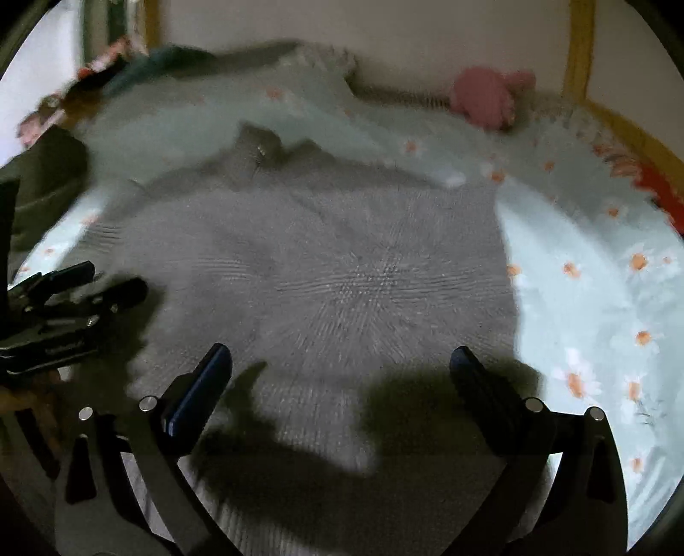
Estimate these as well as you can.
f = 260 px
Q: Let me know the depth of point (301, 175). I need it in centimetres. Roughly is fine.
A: It's 25 cm away.
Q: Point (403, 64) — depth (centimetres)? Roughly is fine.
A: Close to 73 cm.
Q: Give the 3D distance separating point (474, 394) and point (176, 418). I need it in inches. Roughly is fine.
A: The distance is about 4 in.
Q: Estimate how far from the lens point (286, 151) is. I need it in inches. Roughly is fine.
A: Depth: 11 in.
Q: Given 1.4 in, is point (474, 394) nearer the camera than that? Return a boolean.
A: false
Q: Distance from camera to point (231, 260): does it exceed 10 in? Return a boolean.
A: false
